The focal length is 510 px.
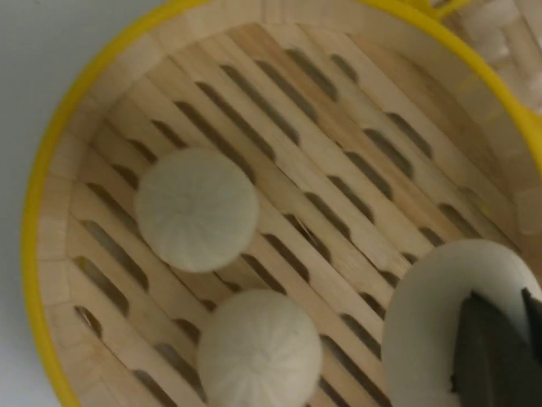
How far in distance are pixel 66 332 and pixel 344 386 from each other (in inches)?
4.90

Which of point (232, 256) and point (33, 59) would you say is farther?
point (33, 59)

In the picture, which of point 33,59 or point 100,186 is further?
point 33,59

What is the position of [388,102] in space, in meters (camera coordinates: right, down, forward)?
(0.056, -0.048, 0.245)

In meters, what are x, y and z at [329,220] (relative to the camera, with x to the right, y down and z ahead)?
(0.028, 0.008, 0.241)

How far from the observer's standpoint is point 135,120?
0.807 feet

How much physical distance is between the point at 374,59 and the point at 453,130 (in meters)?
0.05

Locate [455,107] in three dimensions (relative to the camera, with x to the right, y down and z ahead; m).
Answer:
(0.087, -0.046, 0.240)

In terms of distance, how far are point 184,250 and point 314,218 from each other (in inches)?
2.56

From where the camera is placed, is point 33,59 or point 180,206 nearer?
point 180,206

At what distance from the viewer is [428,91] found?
243 mm

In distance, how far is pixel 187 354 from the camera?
0.23 m

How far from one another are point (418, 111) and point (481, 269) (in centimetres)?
14.9

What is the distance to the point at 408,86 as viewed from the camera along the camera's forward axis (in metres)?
0.24

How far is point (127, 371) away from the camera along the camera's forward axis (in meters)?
0.23

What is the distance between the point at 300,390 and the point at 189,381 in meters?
0.06

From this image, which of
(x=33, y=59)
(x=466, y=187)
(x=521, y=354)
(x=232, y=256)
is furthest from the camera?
(x=33, y=59)

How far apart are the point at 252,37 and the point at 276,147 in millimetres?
55

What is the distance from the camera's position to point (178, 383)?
23.3 centimetres

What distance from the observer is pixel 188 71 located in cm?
24.8

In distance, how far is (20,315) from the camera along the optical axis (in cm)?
26.2

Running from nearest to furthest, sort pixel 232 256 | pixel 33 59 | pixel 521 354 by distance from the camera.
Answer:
1. pixel 521 354
2. pixel 232 256
3. pixel 33 59

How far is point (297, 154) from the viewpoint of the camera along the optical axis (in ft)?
0.80
